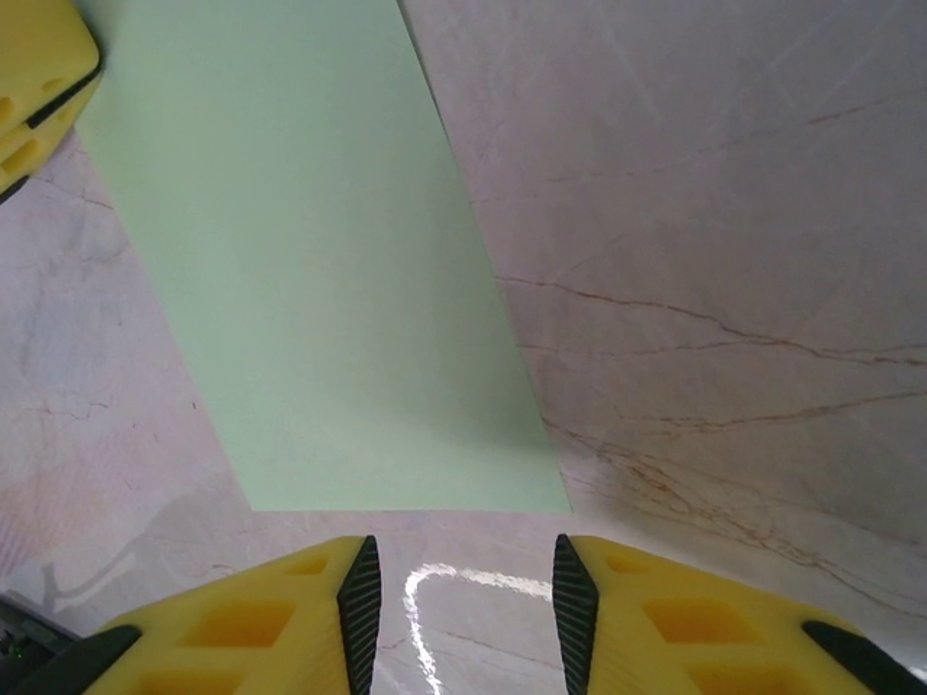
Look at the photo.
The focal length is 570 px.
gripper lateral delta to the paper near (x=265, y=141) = Left: 4 cm.
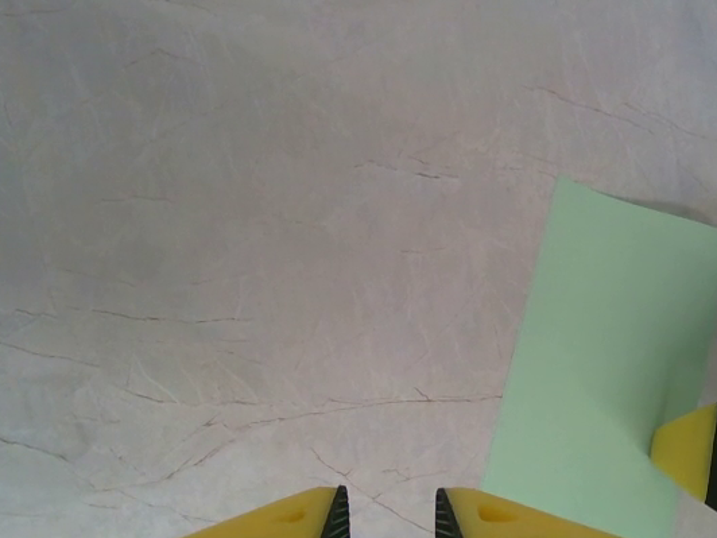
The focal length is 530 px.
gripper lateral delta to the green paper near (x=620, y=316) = Right: 10 cm.
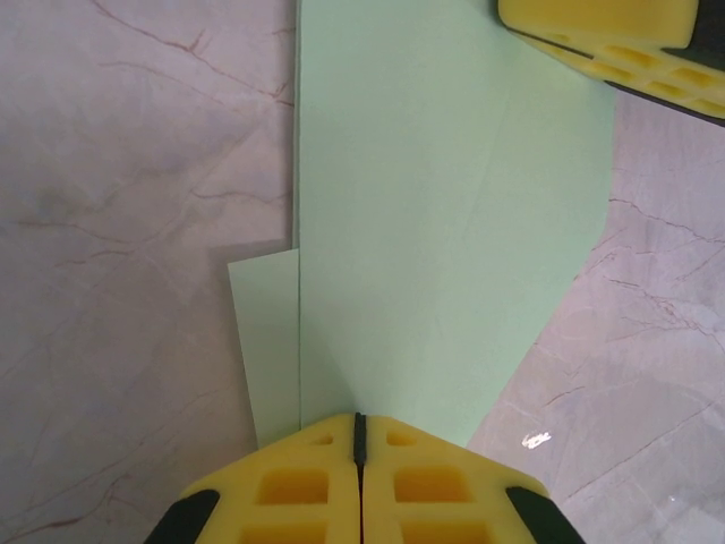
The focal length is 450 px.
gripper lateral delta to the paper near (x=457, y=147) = Right: 2 cm.
